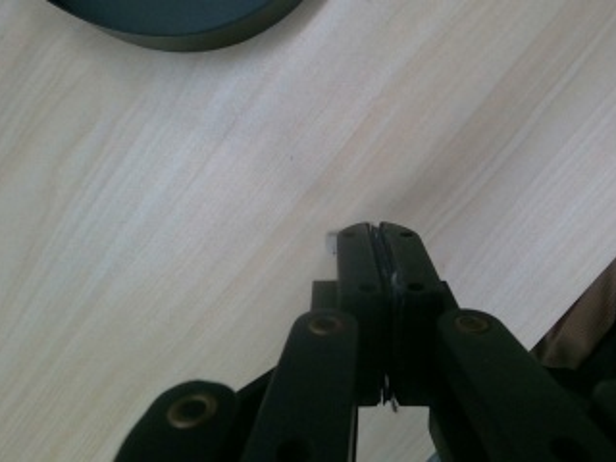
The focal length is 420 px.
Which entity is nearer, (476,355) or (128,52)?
(476,355)

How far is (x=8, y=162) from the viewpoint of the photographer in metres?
0.198

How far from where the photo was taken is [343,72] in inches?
7.47

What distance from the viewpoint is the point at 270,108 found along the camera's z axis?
19.3cm

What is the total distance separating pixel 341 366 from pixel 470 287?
16.7 cm

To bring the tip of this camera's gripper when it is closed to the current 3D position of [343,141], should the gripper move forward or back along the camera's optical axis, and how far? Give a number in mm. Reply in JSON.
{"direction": "forward", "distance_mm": 83}

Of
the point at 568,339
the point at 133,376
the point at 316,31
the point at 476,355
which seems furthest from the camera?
the point at 568,339

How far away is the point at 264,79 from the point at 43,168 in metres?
0.109

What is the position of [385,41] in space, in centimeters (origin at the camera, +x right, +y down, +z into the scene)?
(3.6, -8.6, 18.7)

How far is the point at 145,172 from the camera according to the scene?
19.9cm

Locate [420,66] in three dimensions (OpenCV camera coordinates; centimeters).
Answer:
(5.2, -7.6, 18.9)

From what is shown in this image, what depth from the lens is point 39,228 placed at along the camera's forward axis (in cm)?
20.4

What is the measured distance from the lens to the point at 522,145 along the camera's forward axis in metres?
0.196

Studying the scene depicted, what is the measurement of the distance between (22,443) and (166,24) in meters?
0.222

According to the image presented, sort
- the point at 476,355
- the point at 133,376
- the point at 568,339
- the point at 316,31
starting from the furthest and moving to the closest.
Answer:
1. the point at 568,339
2. the point at 133,376
3. the point at 316,31
4. the point at 476,355

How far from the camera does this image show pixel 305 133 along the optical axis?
0.195 m

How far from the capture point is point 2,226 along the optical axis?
204 mm

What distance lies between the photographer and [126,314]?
0.213 m

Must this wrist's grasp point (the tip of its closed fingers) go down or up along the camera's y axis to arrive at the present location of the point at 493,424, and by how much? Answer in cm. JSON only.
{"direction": "down", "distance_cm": 1.7}

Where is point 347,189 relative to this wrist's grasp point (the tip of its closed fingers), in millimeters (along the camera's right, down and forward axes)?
(2, -27, 88)

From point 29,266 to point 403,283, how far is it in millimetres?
197

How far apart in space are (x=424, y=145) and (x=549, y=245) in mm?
84

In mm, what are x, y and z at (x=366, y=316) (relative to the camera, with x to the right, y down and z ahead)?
(12, 17, 81)

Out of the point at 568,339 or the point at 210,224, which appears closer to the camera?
the point at 210,224

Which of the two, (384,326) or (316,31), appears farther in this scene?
(316,31)

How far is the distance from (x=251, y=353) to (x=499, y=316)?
0.130 m

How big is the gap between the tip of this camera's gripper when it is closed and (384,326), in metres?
0.033
